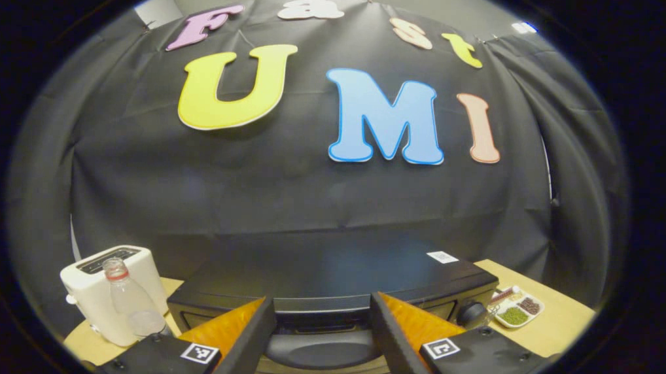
<question>I need to know: is the spot at pixel [172, 232] nearer the camera than the electric oven at [328, 281] is? Return a boolean.</question>
<answer>False</answer>
<question>From where this photo was taken, how far away is the spot at pixel [320, 328]? No need to be exact.</question>
<answer>13 cm.</answer>
<question>From where the camera is, is the spot at pixel [211, 308] the more distant one compared to the spot at pixel [379, 335]? Return a boolean.</question>
<answer>True</answer>
<question>Let me know the depth of the spot at pixel [267, 66]. No need to be exact.</question>
<answer>48 cm.</answer>
<question>What's the depth of the spot at pixel [436, 118] in this frame? No need to be exact.</question>
<answer>58 cm.</answer>
<question>How far does the spot at pixel [363, 143] sit from the electric oven at [328, 281]? No need to be exact.</question>
<answer>42 cm.</answer>
<question>How far back from the lens is the spot at pixel [363, 143]? No need to be exact.</question>
<answer>53 cm.</answer>
<question>Distance, the spot at pixel [267, 66] to the spot at pixel [379, 335]? No need to be exact.</question>
<answer>66 cm.</answer>
